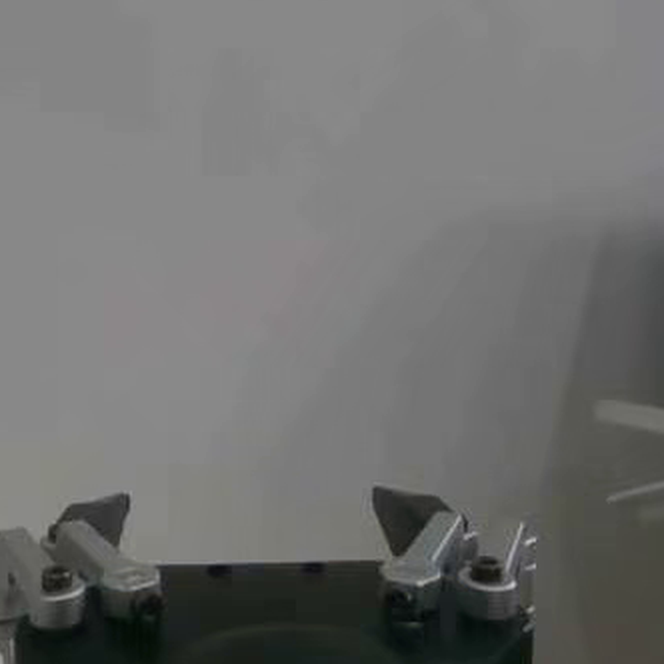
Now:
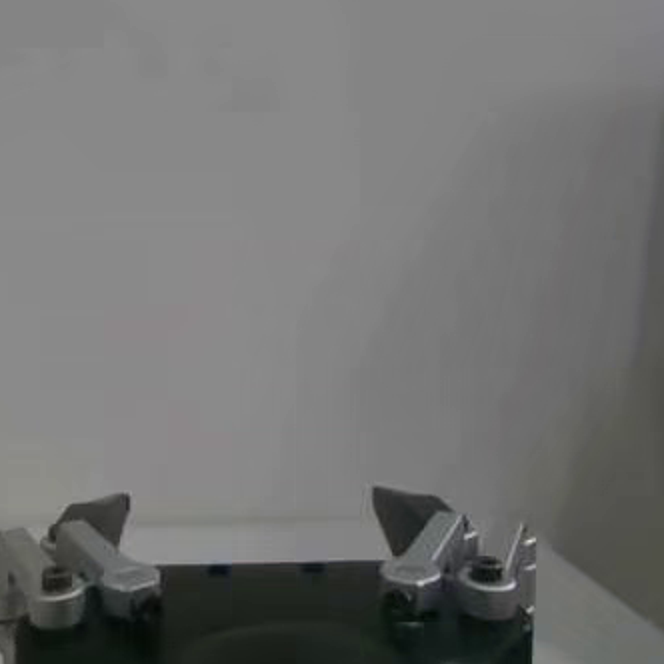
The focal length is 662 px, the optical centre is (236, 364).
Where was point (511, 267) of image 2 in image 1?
[445, 358]
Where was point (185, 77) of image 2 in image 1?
[156, 106]
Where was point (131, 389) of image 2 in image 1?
[38, 413]
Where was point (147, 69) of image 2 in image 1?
[119, 90]
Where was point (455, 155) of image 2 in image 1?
[408, 239]
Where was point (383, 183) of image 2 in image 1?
[335, 251]
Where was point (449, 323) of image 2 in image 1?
[377, 402]
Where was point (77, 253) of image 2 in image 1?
[8, 259]
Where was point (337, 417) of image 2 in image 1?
[250, 480]
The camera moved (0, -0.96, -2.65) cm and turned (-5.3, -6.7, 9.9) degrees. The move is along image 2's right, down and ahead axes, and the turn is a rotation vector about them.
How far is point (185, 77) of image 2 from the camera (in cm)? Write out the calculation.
In image 1: (156, 106)
Lens distortion: small
With the camera's turn undone = (156, 106) rotated by (5.3, 6.7, -9.9) degrees = (182, 48)
Shift in y = 48 − 77 = -29 px
Pixels from centre = 48 − 364 = -316 px
Depth = (focal length × move down − pixels from centre × move ahead) / shift = (662 × (-0.96) − (-316) × (-2.65)) / (-29) = (-635.52 − 837.4) / (-29) = -1472.92 / (-29) = 50.8 cm
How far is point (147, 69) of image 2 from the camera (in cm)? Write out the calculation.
In image 1: (119, 90)
Lens distortion: small
With the camera's turn undone = (119, 90) rotated by (5.3, 6.7, -9.9) degrees = (142, 40)
Shift in y = 40 − 69 = -29 px
Pixels from centre = 40 − 364 = -324 px
Depth = (focal length × move down − pixels from centre × move ahead) / shift = (662 × (-0.96) − (-324) × (-2.65)) / (-29) = (-635.52 − 858.6) / (-29) = -1494.12 / (-29) = 51.5 cm
